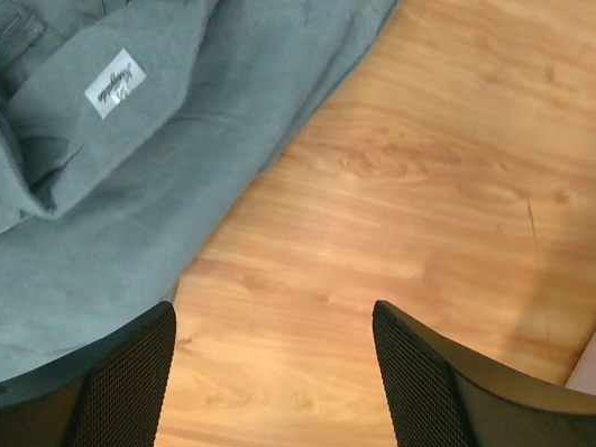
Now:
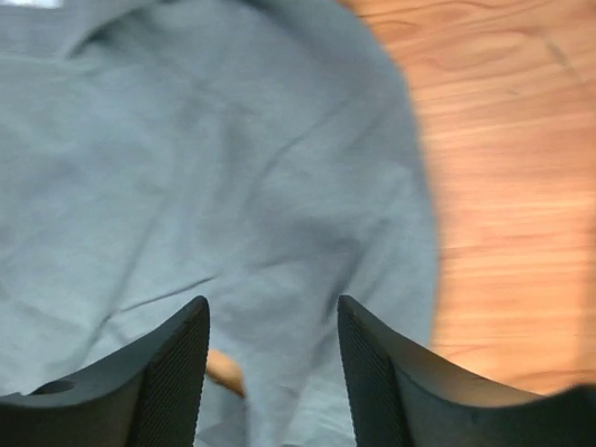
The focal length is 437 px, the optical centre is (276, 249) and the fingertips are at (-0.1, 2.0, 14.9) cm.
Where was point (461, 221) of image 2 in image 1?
[433, 305]
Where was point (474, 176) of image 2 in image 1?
[453, 275]
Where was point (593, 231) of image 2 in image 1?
[509, 337]
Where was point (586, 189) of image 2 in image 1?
[515, 308]
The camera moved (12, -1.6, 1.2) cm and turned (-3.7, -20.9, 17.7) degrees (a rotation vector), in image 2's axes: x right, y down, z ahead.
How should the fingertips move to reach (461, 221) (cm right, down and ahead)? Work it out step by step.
Same point in image 1: (433, 305)
Lens distortion: small
Corrected for the turn = (433, 305) rotated by (3.7, 20.9, -17.7) degrees = (656, 196)
Parallax in x = 656 - 461 = 195 px
Pixels from centre = 656 - 276 = 380 px
Depth = (focal length × move right - pixels from centre × move ahead) / parallax = (437 × 12 - 380 × 1.2) / 195 = (5244 - 456) / 195 = 4788 / 195 = 24.6 cm
Right of the camera = (x - centre x) × depth / focal length = (461 - 276) × 24.6 / 437 = 10.4 cm
Down from the camera = (y - centre y) × depth / focal length = (221 - 249) × 24.6 / 437 = -1.6 cm
From the fingertips = (right, down, depth) - fingertips = (10.4, -1.6, 24.6) - (-0.1, 2.0, 14.9) = (10.5, -3.6, 9.7) cm
Would closing now pinch that exact spot? no
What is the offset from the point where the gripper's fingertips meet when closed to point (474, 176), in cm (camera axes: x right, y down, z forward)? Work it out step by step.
Same point in image 1: (453, 275)
Lens distortion: small
Corrected for the turn = (453, 275) rotated by (3.7, 20.9, -17.7) degrees = (675, 151)
Parallax in x = 675 - 474 = 201 px
Pixels from centre = 675 - 276 = 399 px
Depth = (focal length × move right - pixels from centre × move ahead) / parallax = (437 × 12 - 399 × 1.2) / 201 = (5244 - 478.8) / 201 = 4765.2 / 201 = 23.7 cm
Right of the camera = (x - centre x) × depth / focal length = (474 - 276) × 23.7 / 437 = 10.7 cm
Down from the camera = (y - centre y) × depth / focal length = (176 - 249) × 23.7 / 437 = -4.0 cm
From the fingertips = (right, down, depth) - fingertips = (10.7, -4.0, 23.7) - (-0.1, 2.0, 14.9) = (10.8, -6.0, 8.8) cm
Would closing now pinch that exact spot? no
